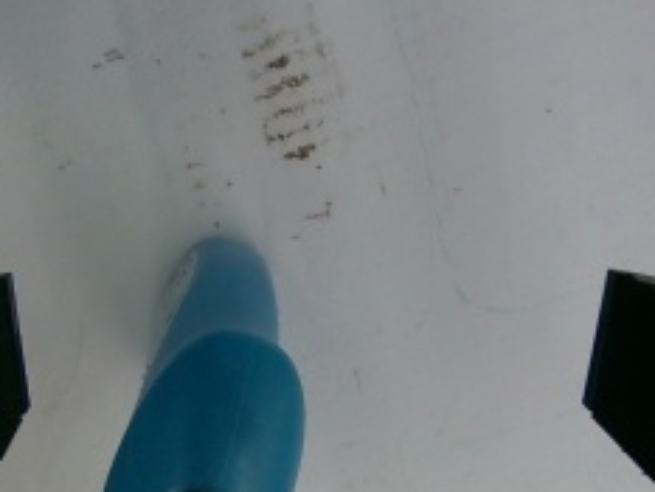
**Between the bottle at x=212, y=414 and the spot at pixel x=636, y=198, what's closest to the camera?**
bottle at x=212, y=414

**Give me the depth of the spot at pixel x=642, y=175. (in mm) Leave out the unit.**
348

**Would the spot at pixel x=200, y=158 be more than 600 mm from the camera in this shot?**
nope

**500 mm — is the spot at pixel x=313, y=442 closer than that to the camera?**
yep

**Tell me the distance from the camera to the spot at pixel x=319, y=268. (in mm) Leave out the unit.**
329

